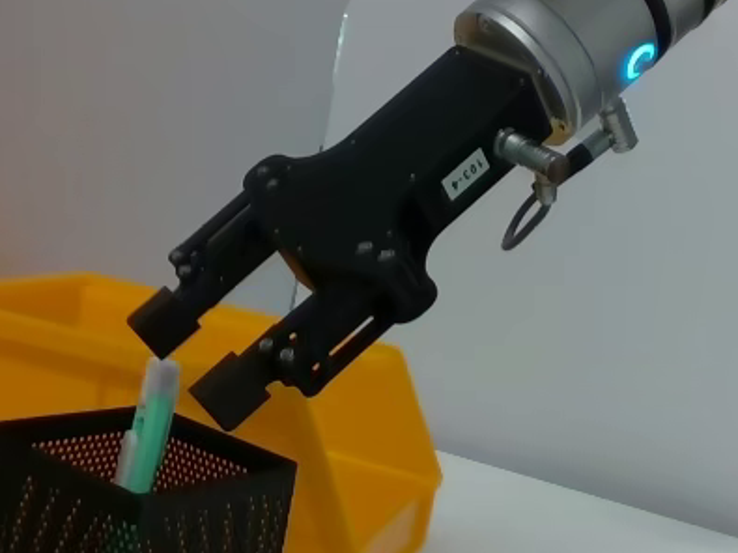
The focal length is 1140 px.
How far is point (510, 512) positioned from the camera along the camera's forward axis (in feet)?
2.396

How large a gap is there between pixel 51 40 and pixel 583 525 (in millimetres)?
434

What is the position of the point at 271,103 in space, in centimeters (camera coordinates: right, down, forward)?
(-6.9, -12.2, 81.4)

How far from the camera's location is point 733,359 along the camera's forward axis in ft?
2.630

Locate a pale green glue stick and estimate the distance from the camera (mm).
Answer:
(146, 439), 388 mm

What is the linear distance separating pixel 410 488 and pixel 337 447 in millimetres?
46

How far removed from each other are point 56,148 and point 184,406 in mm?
219

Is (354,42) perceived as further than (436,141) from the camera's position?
Yes

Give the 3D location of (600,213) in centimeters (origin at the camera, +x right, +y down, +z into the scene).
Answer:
(16.9, -4.6, 82.7)

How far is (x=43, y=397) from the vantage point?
0.473 metres

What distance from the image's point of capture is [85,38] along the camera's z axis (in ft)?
2.022

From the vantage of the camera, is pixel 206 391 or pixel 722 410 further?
pixel 722 410

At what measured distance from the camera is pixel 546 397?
33.26 inches

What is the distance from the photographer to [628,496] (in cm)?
82.8

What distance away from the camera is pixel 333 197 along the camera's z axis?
0.357 m

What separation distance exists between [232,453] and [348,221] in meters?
0.094

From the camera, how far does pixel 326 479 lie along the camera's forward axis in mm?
437

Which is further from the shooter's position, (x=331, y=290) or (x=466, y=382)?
(x=466, y=382)
